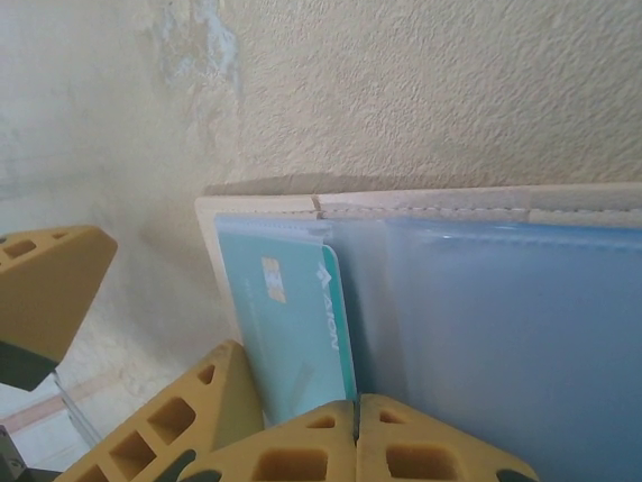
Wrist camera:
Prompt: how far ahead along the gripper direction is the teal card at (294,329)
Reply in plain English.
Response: Approximately 22 millimeters.

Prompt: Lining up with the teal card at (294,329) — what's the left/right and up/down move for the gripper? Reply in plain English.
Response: The offset is 16 millimeters to the left and 7 millimeters up.

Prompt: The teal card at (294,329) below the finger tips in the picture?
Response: No.

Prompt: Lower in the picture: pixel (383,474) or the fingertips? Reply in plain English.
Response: Pixel (383,474) is lower in the picture.

